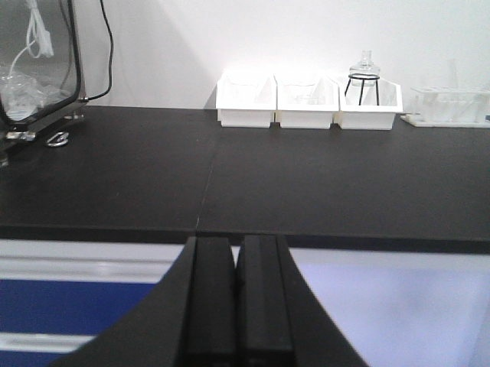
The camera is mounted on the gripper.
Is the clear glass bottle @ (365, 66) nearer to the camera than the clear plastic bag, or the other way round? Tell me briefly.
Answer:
The clear plastic bag is nearer.
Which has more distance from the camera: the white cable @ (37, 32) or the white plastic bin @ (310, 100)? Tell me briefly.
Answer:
The white plastic bin is further away.
